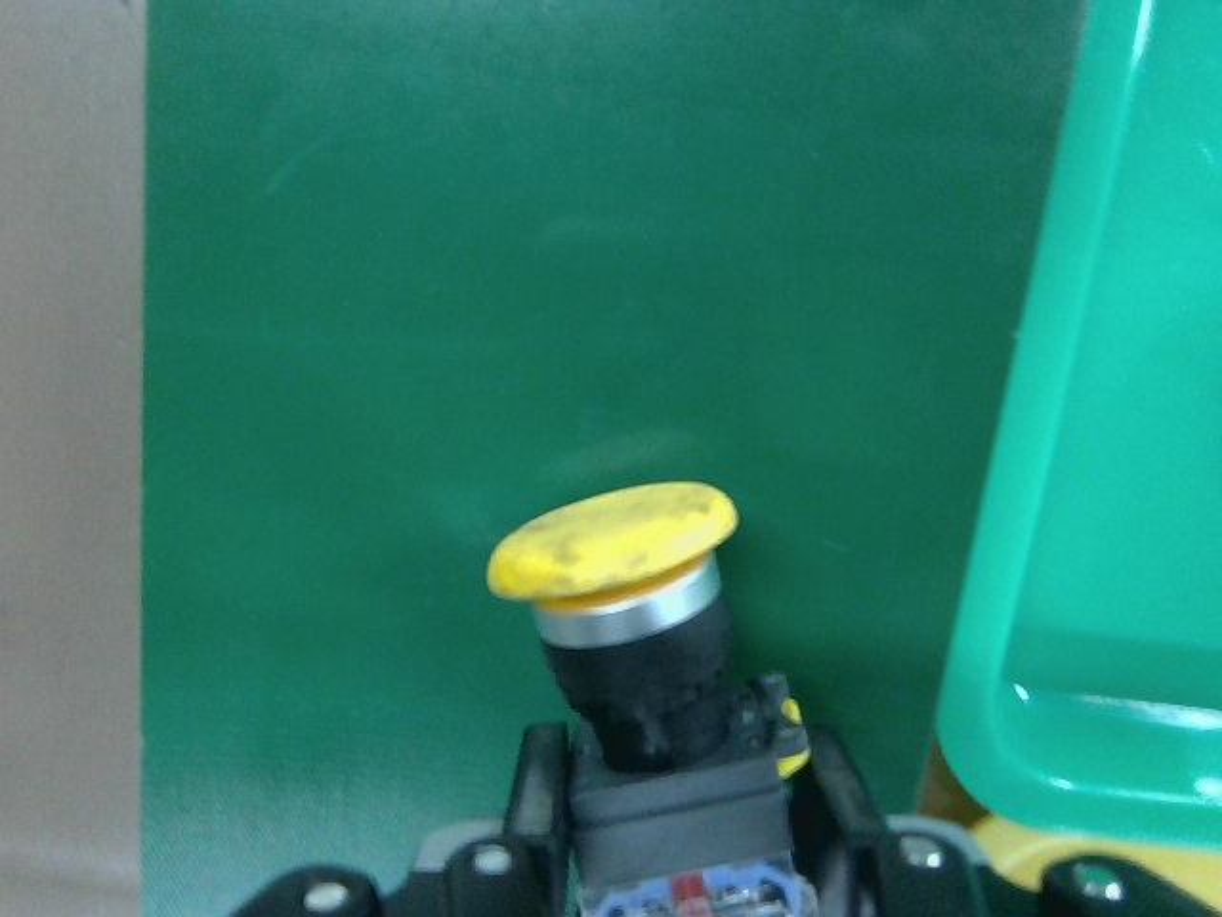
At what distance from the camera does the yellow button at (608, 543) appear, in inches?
5.4 inches
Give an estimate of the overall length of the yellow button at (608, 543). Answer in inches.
1.6 inches
